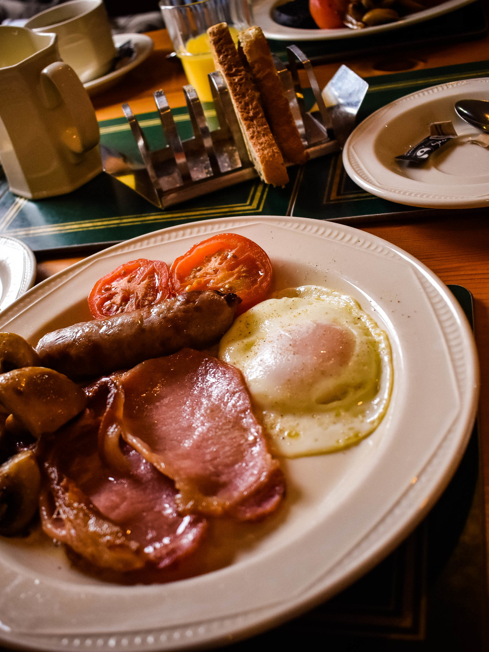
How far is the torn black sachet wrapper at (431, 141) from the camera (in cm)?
50.0
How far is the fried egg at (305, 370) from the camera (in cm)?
36.4
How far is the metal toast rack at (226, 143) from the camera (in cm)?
54.9
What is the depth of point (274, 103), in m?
0.519
